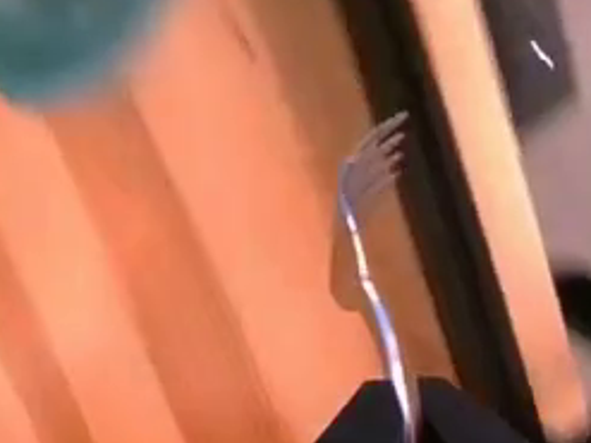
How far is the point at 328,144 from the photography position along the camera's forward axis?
10.24 inches

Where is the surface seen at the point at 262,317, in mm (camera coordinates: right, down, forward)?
(-11, 33, 265)

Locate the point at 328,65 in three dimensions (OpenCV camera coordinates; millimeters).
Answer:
(11, -50, 256)

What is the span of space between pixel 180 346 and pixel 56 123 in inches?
3.23

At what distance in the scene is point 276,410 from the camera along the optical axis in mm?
271

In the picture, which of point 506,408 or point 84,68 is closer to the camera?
point 84,68

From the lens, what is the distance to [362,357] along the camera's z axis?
272 millimetres

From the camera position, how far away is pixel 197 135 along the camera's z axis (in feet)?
0.83

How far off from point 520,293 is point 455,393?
0.18 metres

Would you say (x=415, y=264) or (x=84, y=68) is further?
(x=415, y=264)

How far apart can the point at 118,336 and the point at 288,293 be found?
5.8 centimetres

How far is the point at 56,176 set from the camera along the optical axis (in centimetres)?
25.0

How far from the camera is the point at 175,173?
0.26m

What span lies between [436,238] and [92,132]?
117 mm

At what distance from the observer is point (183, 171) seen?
25.5 cm

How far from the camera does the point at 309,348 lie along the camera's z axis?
0.27 m

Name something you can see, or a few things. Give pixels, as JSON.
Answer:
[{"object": "fork", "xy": [386, 336]}]
